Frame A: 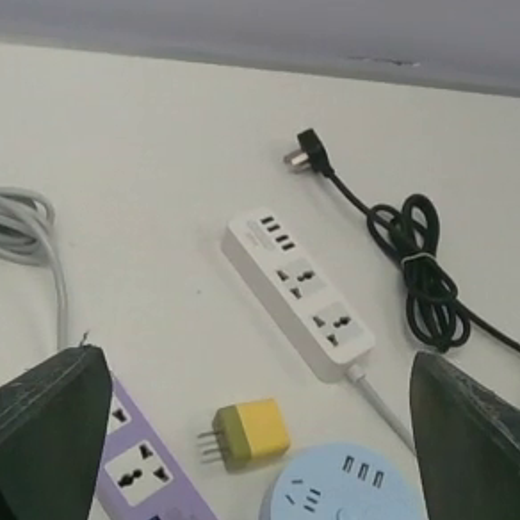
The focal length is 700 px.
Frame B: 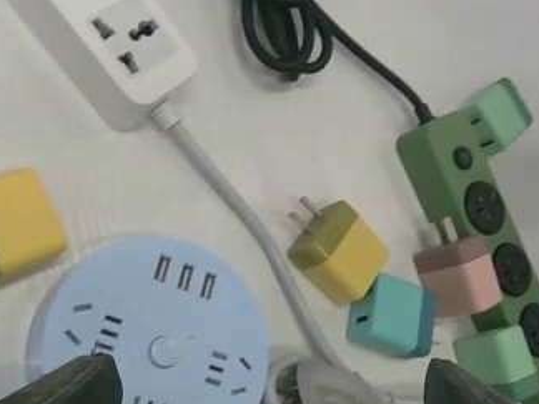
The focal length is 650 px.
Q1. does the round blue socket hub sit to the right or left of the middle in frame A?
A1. Right

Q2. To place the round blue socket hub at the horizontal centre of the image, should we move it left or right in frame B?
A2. Right

